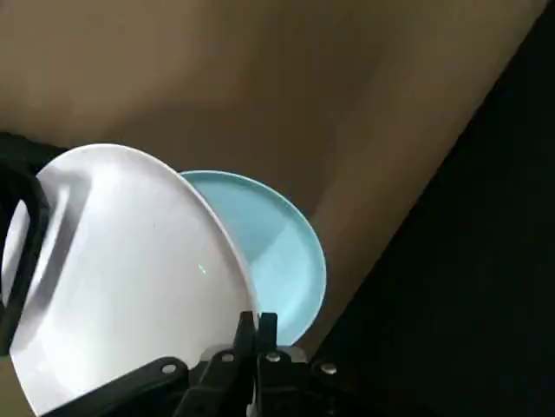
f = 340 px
Checking: how far is the round white plate at (122, 270) from the point at (470, 336)?
=> 56.7 cm.
What's the depth of the round white plate at (122, 270) in this frame?
=> 19.0 cm.
What depth does the camera see the point at (87, 303) at?
=> 20.3 cm.
ok so the point at (449, 122) and the point at (294, 36), which one is further away from the camera in this shot
=> The point at (449, 122).
I want to know how far the point at (470, 336) is from the camera.
=> 54.7 cm.
In terms of depth, which comes first from the camera: the point at (30, 272) or the point at (315, 16)?
=> The point at (30, 272).
depth from camera for the point at (48, 72)
=> 19.8 cm.
I want to know how far the point at (449, 122) is from the point at (315, 16).
=> 35.0 cm.
